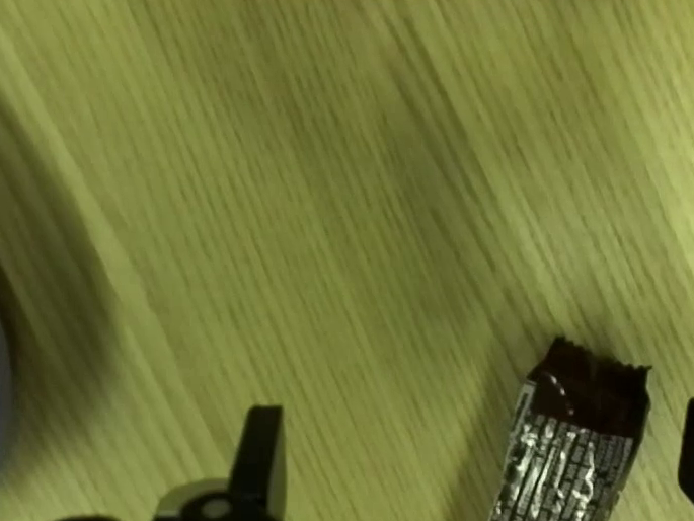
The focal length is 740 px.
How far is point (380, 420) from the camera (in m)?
0.210
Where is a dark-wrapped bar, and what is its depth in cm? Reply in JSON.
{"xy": [564, 488], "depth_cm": 18.4}
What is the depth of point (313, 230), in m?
0.199
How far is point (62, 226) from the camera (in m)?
0.204
